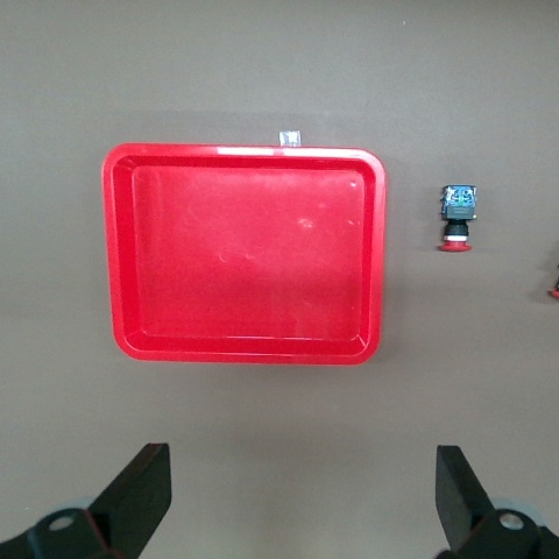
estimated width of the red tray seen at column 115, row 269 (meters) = 0.331
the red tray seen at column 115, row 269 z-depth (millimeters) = 543
